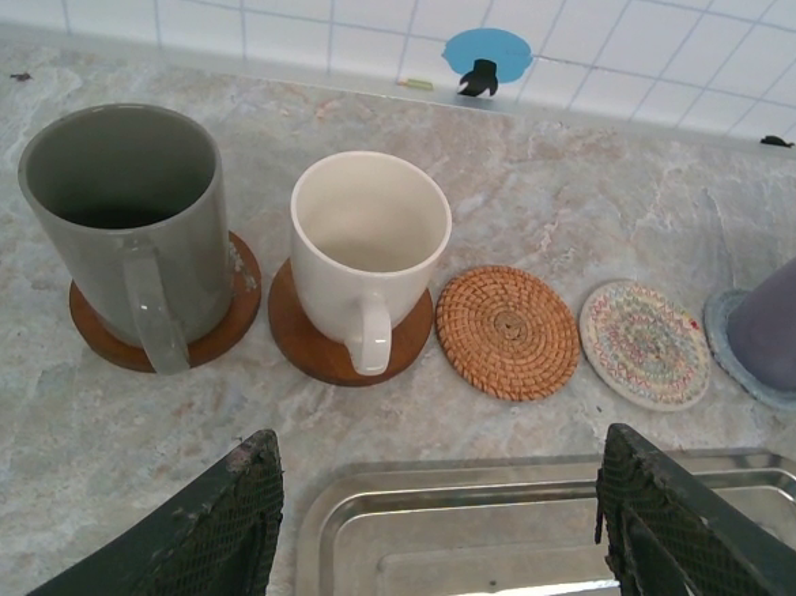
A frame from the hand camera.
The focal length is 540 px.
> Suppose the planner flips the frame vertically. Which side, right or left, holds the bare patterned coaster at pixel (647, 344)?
Right.
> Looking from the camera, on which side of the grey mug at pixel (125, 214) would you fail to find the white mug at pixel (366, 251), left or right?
Left.
